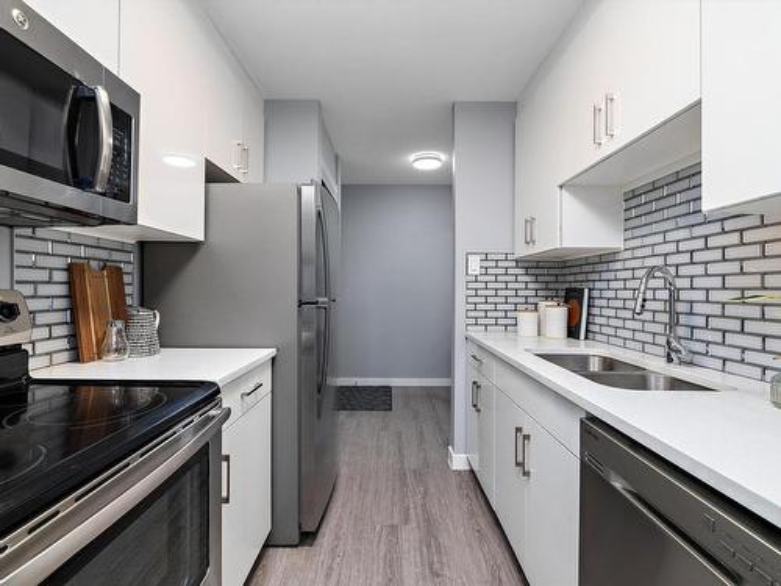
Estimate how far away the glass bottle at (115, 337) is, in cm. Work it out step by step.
Opposite edges: (115, 319), (115, 360)
Real size ≈ 14.8 cm
Apparent size = 360 − 319 = 41 px
Focal length ≈ 440 px
Depth = focal length × real size / apparent size = 440 × 14.8 / 41 = 158.8 cm
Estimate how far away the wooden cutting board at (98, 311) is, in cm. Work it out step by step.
Opposite edges: (87, 261), (97, 360)
Real size ≈ 35.7 cm
Apparent size = √((97 − 87)² + (360 − 261)²) = 100 px
Depth = focal length × real size / apparent size = 440 × 35.7 / 100 = 157.1 cm
